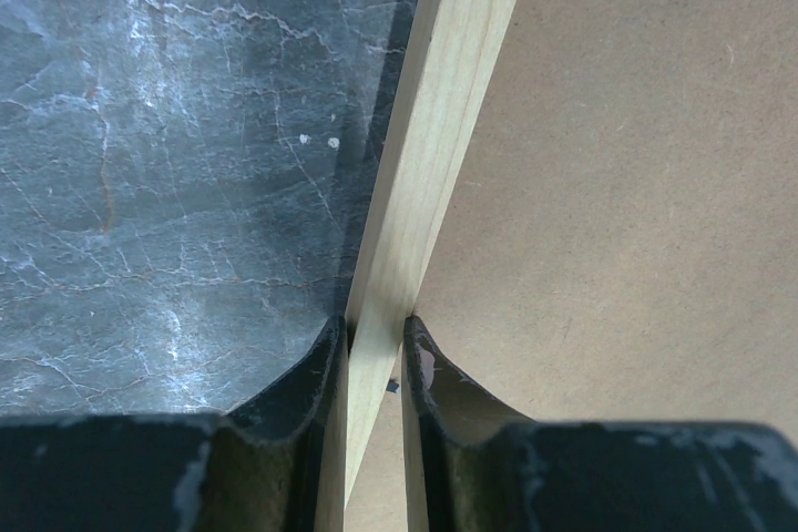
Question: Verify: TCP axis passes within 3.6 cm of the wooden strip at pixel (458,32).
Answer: No.

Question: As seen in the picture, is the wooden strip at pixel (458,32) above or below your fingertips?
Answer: Above.

